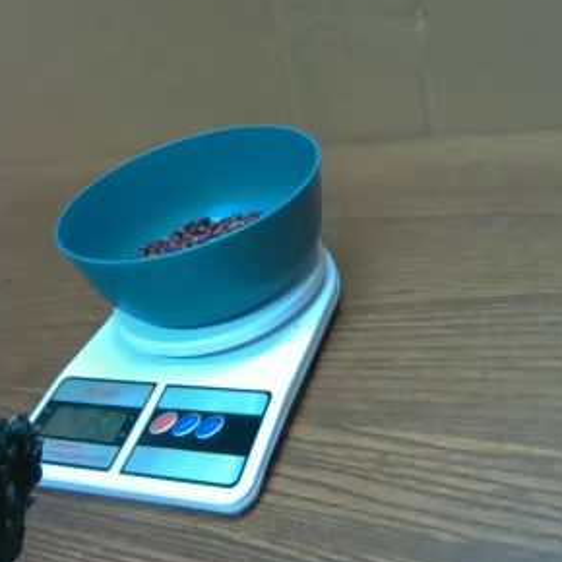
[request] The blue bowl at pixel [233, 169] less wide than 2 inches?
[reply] No.
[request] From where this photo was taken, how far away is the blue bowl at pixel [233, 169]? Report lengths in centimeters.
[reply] 46.7 centimeters.
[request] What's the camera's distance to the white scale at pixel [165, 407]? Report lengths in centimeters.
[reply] 34.6 centimeters.
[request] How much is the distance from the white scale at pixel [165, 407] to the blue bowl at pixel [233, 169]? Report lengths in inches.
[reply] 7.4 inches.
